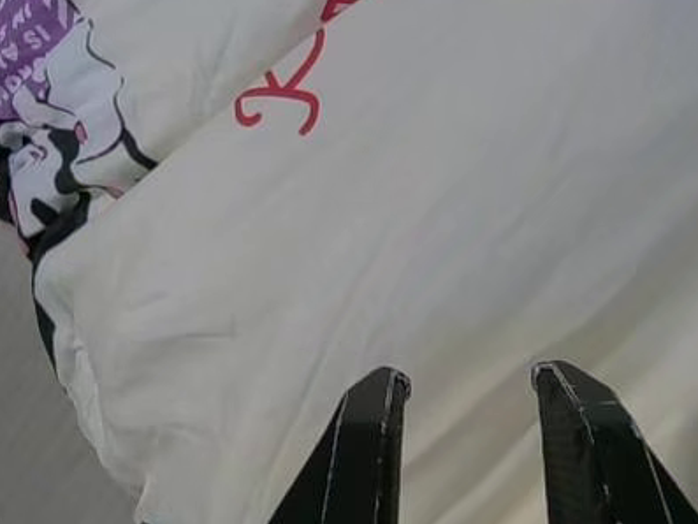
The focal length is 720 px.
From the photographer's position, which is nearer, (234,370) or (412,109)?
(412,109)

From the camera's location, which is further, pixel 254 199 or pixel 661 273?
pixel 254 199

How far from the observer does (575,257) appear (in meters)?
0.178

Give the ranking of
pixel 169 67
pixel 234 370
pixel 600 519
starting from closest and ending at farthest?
pixel 600 519, pixel 234 370, pixel 169 67

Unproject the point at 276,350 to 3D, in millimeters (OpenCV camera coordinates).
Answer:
(-24, 30, 246)

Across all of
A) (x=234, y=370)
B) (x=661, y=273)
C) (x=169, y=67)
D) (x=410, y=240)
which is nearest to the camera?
(x=661, y=273)

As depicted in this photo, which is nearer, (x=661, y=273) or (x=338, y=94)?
(x=661, y=273)

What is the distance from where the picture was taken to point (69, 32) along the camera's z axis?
1.166ft

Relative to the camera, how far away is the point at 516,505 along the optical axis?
176 millimetres

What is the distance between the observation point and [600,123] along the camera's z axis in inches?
7.11

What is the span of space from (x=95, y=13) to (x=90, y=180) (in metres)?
0.075

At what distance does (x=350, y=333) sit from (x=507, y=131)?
76 mm

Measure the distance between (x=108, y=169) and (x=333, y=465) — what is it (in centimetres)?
27.1

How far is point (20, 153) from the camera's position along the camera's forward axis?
1.278ft

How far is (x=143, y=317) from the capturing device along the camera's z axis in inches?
11.57

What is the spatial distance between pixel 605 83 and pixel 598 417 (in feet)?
0.396

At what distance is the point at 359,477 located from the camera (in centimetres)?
8.0

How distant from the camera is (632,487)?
75mm

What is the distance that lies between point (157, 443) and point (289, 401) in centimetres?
7.9

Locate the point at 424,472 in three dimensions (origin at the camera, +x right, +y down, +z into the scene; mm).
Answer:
(21, 58, 195)

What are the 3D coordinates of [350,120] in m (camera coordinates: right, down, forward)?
(0.001, -0.045, 0.237)

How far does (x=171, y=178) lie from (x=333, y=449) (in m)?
0.227

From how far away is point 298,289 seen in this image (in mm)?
241
